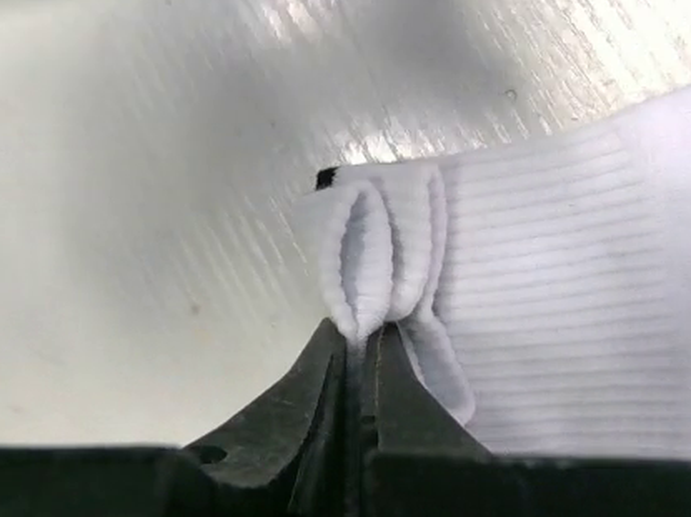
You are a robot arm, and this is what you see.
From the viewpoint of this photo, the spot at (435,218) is 14.3 centimeters away.
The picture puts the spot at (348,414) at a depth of 9.5 centimeters.
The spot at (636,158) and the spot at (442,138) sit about 4.1 centimeters from each other.
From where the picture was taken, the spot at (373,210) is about 13.8 centimeters away.
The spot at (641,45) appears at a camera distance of 12.7 centimeters.
